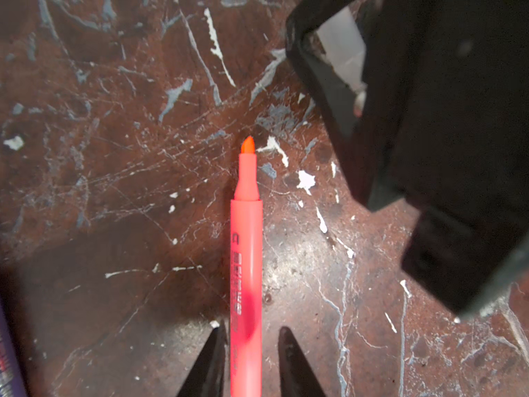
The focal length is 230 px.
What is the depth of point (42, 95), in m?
0.095
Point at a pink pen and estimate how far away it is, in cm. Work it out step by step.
Pixel: (246, 253)
Edge pixels: (229, 275), (262, 275)
Size in pixels = 262 - 229 = 33 px
True size ≈ 1.5 cm
Depth = focal length · true size / size in pixels = 230 · 1.5 / 33 = 10.5 cm
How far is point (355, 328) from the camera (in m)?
0.137
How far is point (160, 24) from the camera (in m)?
0.100
